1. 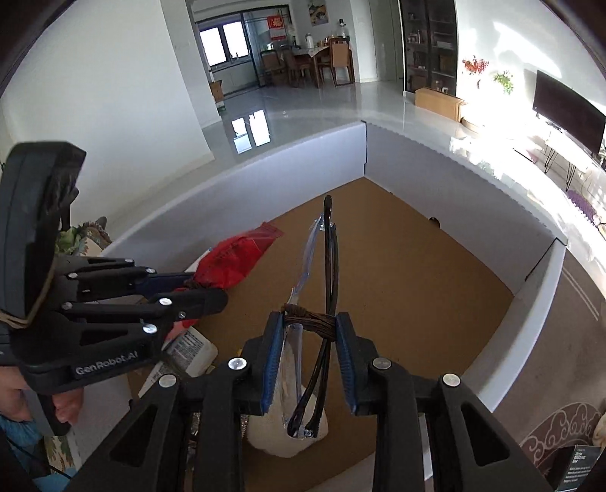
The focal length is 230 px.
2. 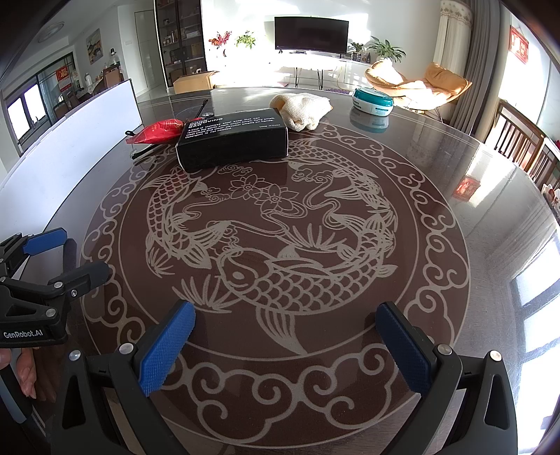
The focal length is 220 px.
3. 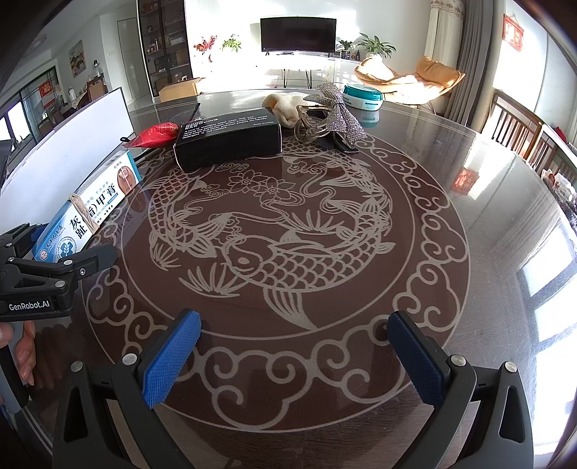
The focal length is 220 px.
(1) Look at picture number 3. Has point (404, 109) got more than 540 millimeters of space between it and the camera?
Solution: No.
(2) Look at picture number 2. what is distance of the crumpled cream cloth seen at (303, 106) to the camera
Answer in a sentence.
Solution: The photo places the crumpled cream cloth seen at (303, 106) at a depth of 201 millimeters.
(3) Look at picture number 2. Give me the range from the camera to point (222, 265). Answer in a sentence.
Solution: Seen from the camera, point (222, 265) lies at a depth of 131 millimeters.
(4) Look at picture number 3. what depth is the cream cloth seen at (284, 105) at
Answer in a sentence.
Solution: Seen from the camera, the cream cloth seen at (284, 105) lies at a depth of 206 millimeters.
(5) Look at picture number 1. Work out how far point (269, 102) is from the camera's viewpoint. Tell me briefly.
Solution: The distance from the camera to point (269, 102) is 2830 millimeters.
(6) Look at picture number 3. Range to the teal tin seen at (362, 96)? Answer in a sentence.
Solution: The distance between the lens and the teal tin seen at (362, 96) is 287 millimeters.
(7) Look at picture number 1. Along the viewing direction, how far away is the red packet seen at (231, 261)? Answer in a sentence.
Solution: The photo places the red packet seen at (231, 261) at a depth of 155 millimeters.
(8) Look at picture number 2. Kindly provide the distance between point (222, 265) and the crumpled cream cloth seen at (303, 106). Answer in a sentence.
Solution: The crumpled cream cloth seen at (303, 106) lies at a distance from point (222, 265) of about 184 millimeters.
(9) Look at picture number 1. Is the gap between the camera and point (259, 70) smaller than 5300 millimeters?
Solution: Yes.
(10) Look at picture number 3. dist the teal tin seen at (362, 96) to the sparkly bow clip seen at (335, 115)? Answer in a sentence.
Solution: The distance of the teal tin seen at (362, 96) from the sparkly bow clip seen at (335, 115) is about 175 millimeters.
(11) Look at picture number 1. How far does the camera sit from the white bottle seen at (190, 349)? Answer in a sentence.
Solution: The white bottle seen at (190, 349) lies at roughly 194 millimeters from the camera.
